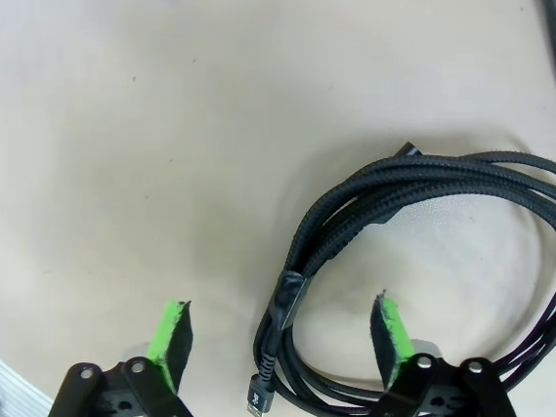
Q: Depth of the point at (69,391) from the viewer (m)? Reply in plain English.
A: The camera is 0.077 meters from the point at (69,391).
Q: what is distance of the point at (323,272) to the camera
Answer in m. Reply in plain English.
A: Close to 0.155 meters.
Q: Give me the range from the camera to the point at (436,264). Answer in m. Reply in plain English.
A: It's roughly 0.151 meters from the lens.
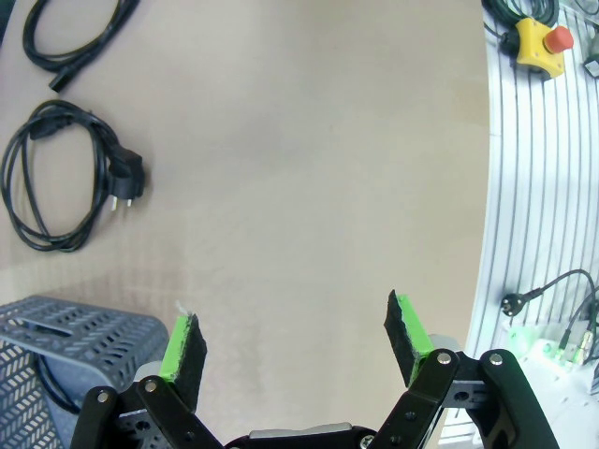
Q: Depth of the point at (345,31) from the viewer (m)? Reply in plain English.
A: The camera is 0.280 meters from the point at (345,31).
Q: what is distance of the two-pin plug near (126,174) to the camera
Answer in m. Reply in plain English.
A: Close to 0.263 meters.
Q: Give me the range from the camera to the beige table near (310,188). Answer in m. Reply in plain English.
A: It's roughly 0.297 meters from the lens.
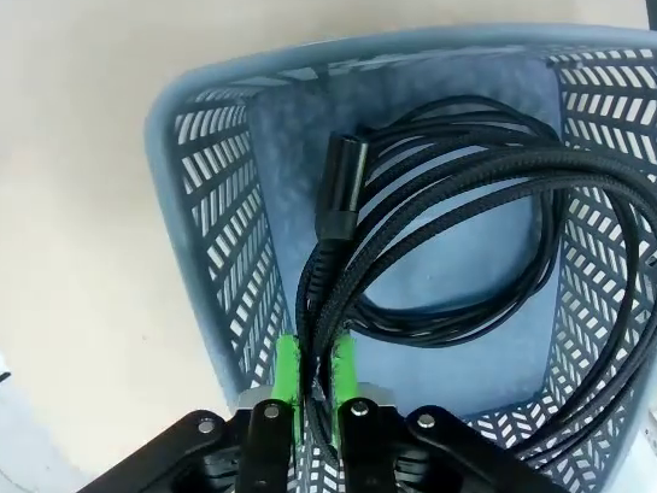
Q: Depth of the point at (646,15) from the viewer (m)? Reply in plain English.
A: The camera is 0.219 meters from the point at (646,15).
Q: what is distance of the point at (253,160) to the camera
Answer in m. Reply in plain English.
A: Close to 0.253 meters.
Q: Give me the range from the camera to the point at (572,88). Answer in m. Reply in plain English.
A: It's roughly 0.226 meters from the lens.
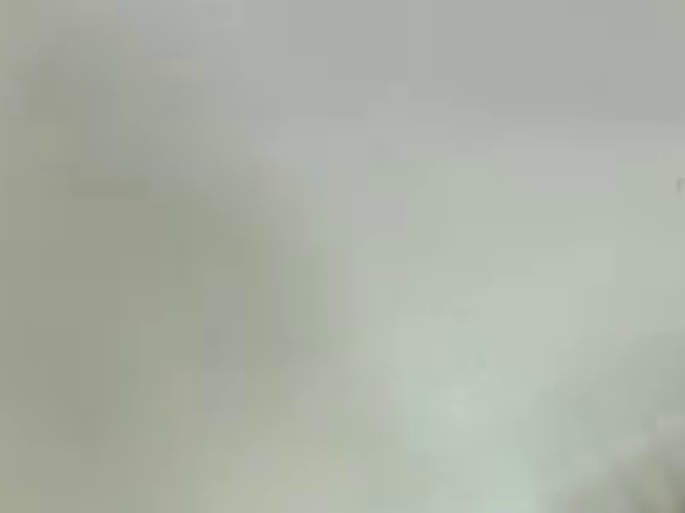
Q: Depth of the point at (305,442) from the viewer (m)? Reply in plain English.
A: The camera is 0.307 meters from the point at (305,442).
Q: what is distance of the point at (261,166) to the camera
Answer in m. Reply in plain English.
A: Close to 0.313 meters.
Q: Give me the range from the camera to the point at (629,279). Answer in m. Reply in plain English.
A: It's roughly 0.321 meters from the lens.
